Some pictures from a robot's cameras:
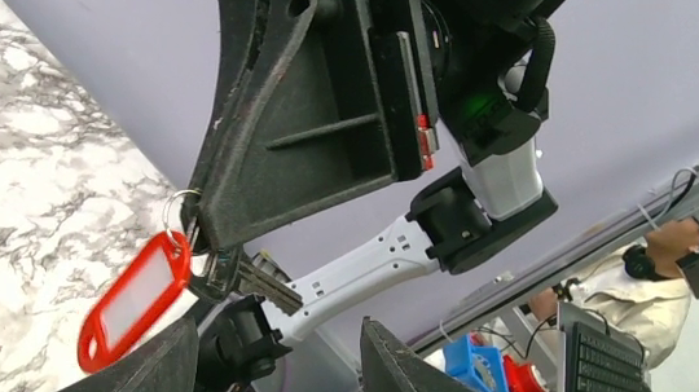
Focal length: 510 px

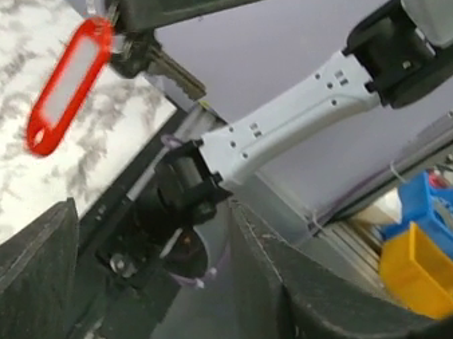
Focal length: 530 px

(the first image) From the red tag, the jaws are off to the right as seen in the photo.
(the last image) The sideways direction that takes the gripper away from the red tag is right.
